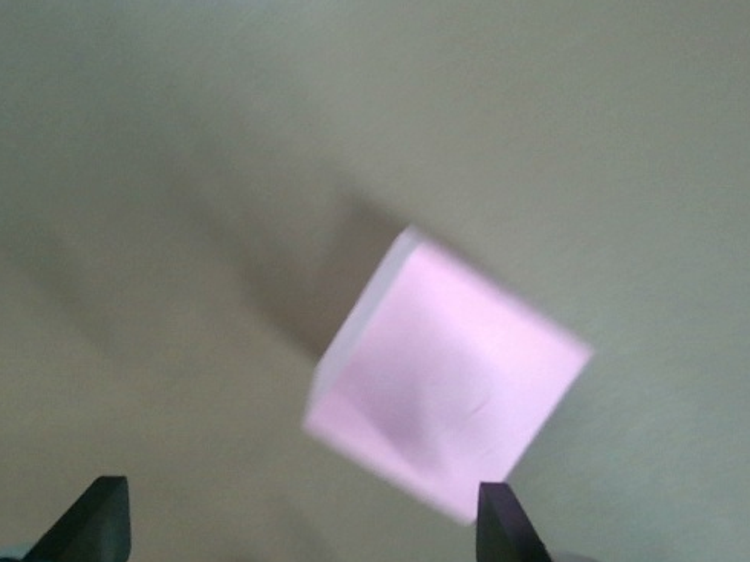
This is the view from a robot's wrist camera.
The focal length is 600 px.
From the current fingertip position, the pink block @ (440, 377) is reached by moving 3.9 centimeters right, 3.5 centimeters up and 1.2 centimeters forward.
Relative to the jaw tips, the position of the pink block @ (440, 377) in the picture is higher.
